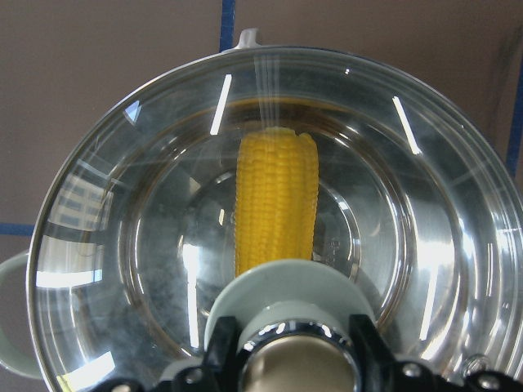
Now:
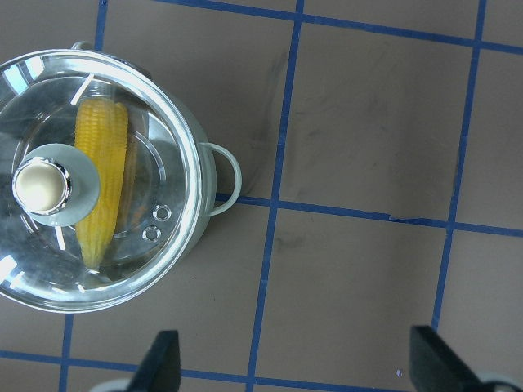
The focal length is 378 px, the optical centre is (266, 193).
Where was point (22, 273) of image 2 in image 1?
out of view
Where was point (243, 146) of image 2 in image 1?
hidden
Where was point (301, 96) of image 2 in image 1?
out of view
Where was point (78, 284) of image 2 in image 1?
out of view
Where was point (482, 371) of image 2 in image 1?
out of view
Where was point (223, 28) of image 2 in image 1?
out of view
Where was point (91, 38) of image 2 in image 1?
[218, 21]
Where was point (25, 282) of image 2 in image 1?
out of view
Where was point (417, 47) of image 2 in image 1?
out of view
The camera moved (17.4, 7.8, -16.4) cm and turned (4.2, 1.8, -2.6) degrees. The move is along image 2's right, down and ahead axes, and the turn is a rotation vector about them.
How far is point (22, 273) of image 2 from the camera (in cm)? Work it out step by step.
Match in image 1: out of view, so can't triangulate
Estimated depth ≈ 35.4 cm
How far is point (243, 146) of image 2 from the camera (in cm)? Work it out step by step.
Match in image 1: hidden, so can't triangulate
Estimated depth ≈ 48.1 cm
